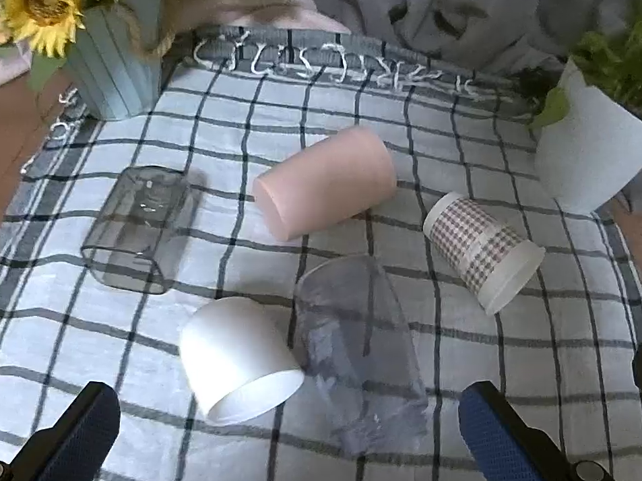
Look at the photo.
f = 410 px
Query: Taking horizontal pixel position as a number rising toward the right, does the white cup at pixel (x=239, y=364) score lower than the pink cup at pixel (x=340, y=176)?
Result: yes
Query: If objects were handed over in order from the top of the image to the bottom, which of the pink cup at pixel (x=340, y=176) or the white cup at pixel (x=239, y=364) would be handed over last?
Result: the white cup
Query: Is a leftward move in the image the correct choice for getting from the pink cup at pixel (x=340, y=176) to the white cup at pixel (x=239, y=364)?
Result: yes
